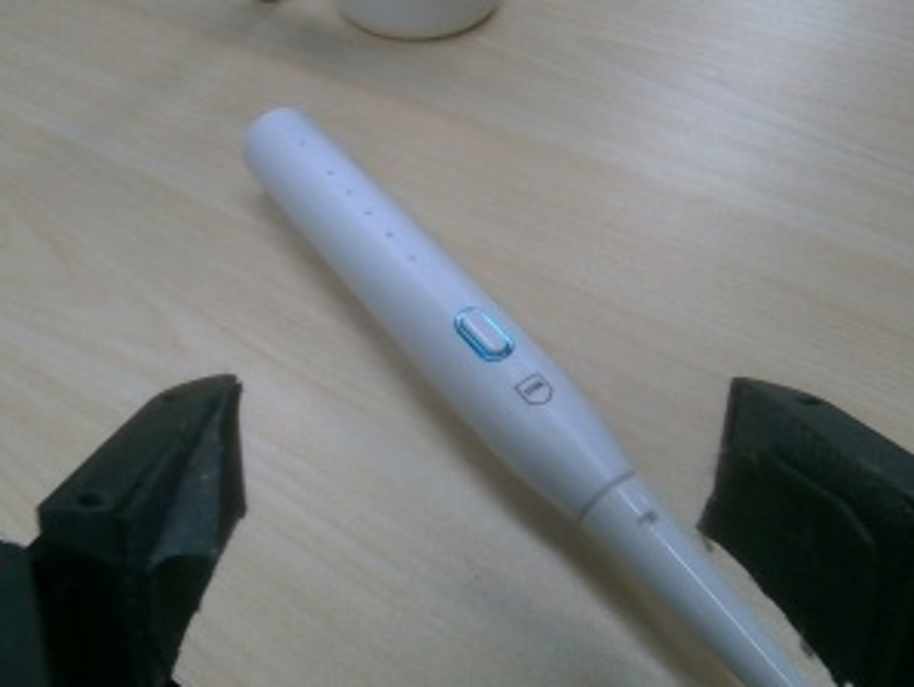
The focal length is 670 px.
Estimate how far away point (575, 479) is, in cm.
13.9
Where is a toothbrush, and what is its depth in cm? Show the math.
Pixel: (513, 397)
Edge pixels: (506, 465), (580, 396)
Size in pixels = sqrt((580 - 506)^2 + (465 - 396)^2) = 101 px
Actual size: about 2.2 cm
Distance = focal length * actual size / size in pixels = 670 * 2.2 / 101 = 14.6 cm
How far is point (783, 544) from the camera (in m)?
0.083
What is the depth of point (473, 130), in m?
0.234
